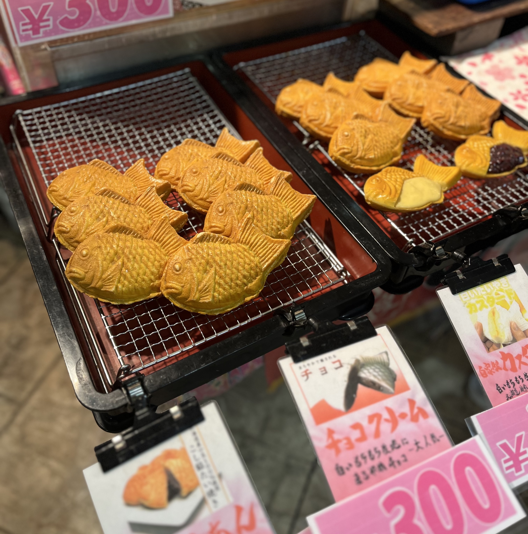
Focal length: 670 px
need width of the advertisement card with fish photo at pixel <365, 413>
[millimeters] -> 137
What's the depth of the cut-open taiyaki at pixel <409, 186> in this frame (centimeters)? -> 88.0
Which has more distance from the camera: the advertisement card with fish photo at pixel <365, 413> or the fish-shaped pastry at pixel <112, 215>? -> fish-shaped pastry
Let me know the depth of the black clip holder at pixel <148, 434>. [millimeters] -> 613
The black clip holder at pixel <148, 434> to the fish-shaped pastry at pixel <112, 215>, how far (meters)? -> 0.273
